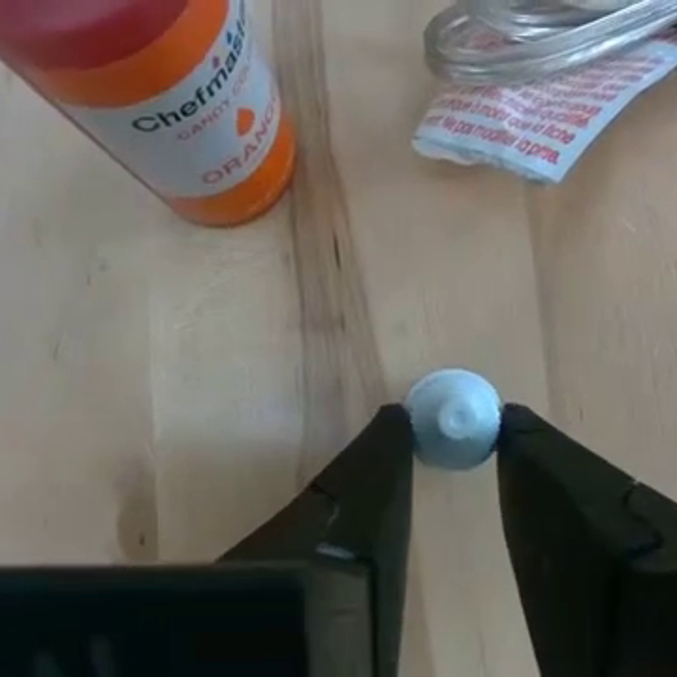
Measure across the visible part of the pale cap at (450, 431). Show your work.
Actual size ≈ 1.7 cm
Edge pixels: (447, 469), (456, 370)
Apparent size = √((456 − 447)² + (469 − 370)²) = 99 px
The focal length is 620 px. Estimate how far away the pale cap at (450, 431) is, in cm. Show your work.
Distance from the camera = focal length × actual size ÷ apparent size = 620 × 1.7 ÷ 99 = 10.6 cm
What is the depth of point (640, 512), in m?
0.07
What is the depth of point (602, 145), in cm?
14.4
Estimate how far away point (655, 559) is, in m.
0.06
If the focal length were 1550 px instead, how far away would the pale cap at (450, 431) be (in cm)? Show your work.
Distance from the camera = focal length × actual size ÷ apparent size = 1550 × 1.7 ÷ 99 = 26.6 cm
